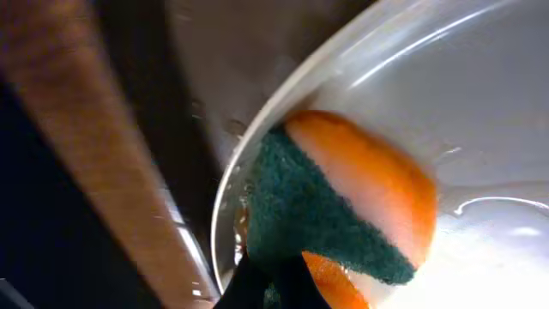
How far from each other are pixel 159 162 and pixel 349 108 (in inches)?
2.97

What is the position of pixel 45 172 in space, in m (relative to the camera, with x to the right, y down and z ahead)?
(-0.102, 0.008, 0.123)

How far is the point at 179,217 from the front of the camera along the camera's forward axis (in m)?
0.12

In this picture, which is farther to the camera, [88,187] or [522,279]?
[88,187]

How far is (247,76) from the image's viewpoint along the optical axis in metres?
0.08

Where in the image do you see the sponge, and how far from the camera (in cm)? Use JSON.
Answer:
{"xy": [344, 206], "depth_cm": 8.1}

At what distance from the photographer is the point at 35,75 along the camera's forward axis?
10.6 cm

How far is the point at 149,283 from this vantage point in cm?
16.3

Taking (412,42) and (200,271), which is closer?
(412,42)

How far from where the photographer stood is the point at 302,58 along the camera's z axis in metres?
0.07

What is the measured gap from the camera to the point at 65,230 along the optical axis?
0.413 feet

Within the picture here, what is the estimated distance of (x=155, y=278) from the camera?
159 millimetres

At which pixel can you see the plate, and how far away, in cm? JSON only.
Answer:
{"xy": [480, 129], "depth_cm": 7.0}

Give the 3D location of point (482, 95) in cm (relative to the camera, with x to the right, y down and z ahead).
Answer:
(5.0, -1.4, 6.6)

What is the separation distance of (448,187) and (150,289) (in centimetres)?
16.7

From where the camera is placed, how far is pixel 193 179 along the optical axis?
0.11 metres

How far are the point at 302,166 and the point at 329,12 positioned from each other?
40mm

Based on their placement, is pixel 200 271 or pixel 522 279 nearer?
pixel 522 279
